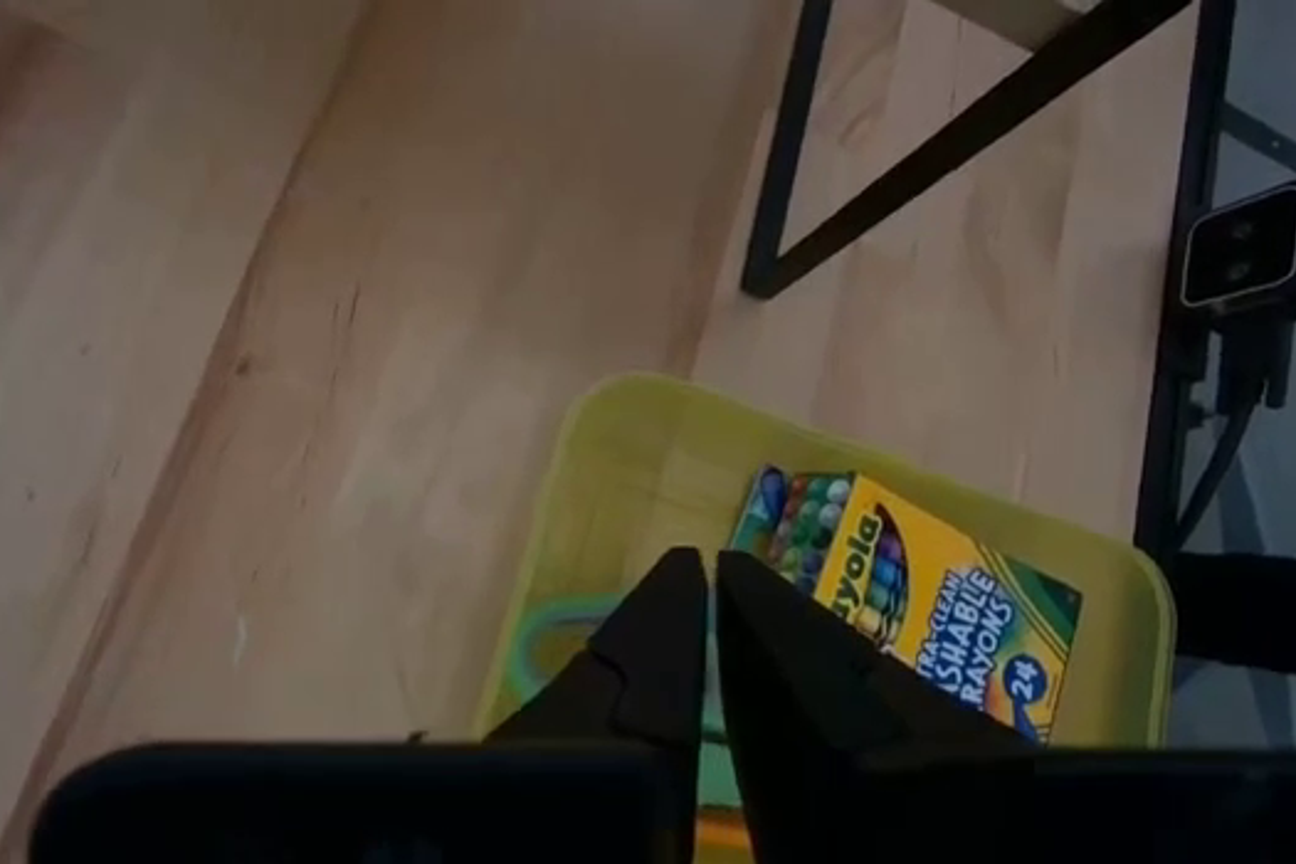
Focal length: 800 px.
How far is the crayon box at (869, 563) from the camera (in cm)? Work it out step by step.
Physical size ≈ 12.0 cm
Edge pixels: (749, 499), (1066, 670)
Apparent size = √((1066 - 749)² + (670 - 499)²) = 360 px
Distance from the camera = focal length · physical size / apparent size = 800 · 12.0 / 360 = 26.7 cm
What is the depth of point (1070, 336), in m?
0.33
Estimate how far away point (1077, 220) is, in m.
0.34
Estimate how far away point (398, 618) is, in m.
0.23
